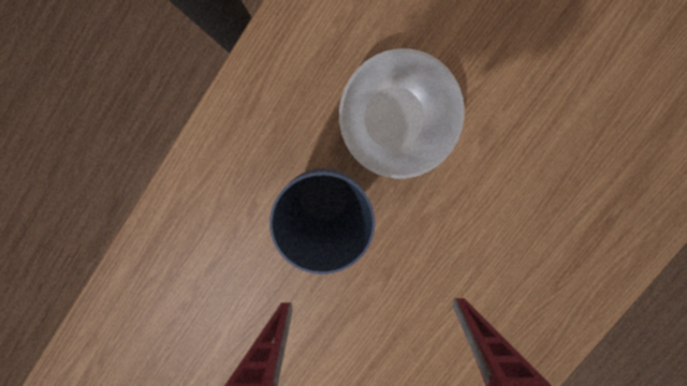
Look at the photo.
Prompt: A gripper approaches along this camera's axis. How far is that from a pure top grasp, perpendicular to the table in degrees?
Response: 10

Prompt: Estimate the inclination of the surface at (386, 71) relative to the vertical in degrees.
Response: 39

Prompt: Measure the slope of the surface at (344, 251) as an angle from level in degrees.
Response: 88

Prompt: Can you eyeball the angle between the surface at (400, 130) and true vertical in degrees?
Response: 90

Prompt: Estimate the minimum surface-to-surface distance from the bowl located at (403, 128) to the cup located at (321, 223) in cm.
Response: 2

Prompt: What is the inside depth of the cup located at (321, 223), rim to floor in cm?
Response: 11

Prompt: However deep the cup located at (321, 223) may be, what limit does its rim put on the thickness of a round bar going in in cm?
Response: 7

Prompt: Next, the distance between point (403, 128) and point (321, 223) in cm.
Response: 13

